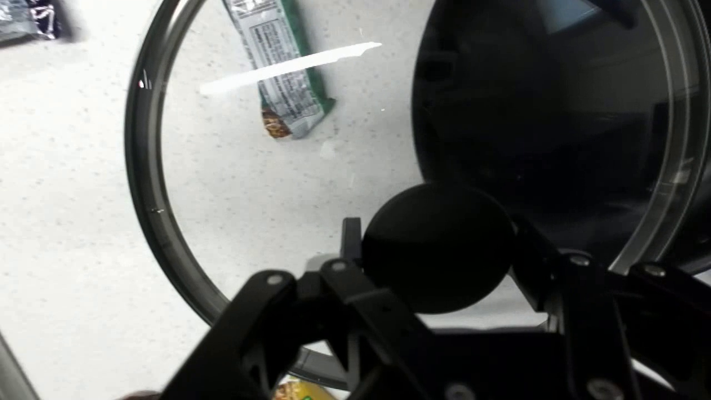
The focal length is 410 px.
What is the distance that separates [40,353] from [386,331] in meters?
0.479

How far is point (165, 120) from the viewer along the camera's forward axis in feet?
1.008

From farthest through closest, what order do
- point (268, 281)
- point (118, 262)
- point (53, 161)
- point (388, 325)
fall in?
1. point (118, 262)
2. point (53, 161)
3. point (268, 281)
4. point (388, 325)

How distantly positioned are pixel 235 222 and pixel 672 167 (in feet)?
0.987

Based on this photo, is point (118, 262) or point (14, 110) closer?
point (14, 110)

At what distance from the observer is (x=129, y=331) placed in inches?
15.56

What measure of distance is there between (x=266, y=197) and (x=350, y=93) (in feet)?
0.359

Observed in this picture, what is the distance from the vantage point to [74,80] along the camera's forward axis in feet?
0.972

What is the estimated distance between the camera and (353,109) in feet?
0.993

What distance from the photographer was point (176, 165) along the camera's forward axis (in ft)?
1.058

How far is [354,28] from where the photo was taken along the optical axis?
0.917 ft

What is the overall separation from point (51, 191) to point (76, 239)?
45 millimetres

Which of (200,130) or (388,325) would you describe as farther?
(200,130)

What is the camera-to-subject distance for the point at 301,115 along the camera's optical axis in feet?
0.964

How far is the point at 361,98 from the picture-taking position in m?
0.299

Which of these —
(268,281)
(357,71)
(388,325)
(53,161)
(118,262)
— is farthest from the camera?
(118,262)

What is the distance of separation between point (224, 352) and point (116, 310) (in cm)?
36.7

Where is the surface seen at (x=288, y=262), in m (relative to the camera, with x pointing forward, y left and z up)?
(0.360, 0.063, -0.060)

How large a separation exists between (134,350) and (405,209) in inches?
15.03

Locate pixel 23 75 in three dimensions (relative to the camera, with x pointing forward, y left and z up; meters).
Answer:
(0.295, 0.245, 0.087)

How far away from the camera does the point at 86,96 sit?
0.301 meters

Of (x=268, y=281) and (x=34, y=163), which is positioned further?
(x=34, y=163)

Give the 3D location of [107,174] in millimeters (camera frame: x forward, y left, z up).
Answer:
(327, 203, 17)
